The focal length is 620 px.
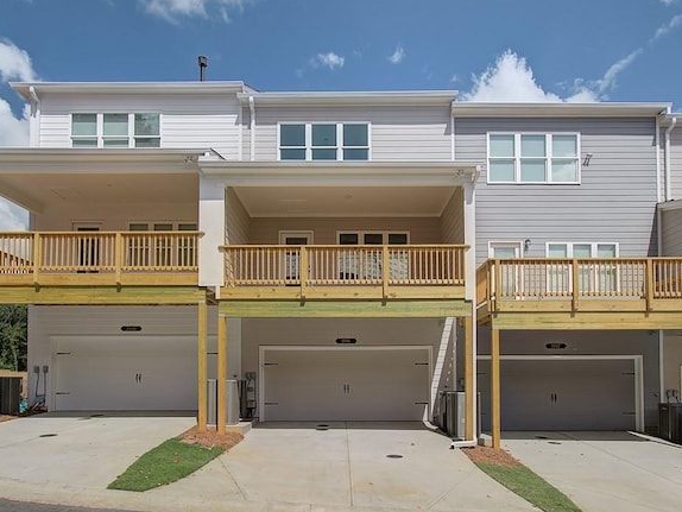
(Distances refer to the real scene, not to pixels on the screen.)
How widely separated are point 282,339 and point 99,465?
7.10 m

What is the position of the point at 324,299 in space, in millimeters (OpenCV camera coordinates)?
(-355, 977, 13703)

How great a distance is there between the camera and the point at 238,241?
628 inches

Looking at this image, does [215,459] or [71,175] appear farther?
[71,175]

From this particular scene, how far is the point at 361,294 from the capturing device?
13648 millimetres

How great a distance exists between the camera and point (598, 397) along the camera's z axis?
1619cm

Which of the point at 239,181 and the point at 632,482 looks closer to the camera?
the point at 632,482

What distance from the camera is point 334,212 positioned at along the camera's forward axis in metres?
17.3

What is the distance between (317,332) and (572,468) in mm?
7535

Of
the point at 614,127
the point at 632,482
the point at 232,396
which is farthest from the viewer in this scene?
the point at 614,127

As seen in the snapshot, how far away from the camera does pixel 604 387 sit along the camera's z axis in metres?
16.2

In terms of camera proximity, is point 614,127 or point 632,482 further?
point 614,127

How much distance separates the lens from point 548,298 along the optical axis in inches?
566

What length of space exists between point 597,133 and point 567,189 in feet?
5.93

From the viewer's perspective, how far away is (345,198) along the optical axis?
16.0 metres

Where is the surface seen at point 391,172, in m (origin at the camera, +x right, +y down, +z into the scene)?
(1.16, -1.91, 14.14)

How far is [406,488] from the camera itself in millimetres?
9390

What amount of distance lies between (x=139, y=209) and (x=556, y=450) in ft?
40.7

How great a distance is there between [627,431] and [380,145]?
1002 cm

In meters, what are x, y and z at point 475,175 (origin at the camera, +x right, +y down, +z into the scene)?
(3.09, -1.85, 14.09)

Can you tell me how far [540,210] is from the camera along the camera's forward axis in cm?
1644

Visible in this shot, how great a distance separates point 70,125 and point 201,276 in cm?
684

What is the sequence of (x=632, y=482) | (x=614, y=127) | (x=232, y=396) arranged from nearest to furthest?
(x=632, y=482) → (x=232, y=396) → (x=614, y=127)
